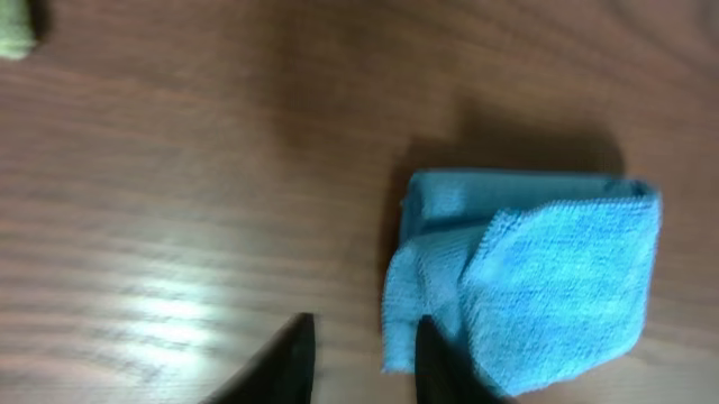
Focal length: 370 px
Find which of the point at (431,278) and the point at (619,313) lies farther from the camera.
point at (619,313)
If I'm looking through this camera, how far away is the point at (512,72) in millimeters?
197
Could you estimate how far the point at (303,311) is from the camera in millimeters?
192
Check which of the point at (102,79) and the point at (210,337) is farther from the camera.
point at (210,337)
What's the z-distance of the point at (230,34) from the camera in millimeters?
159
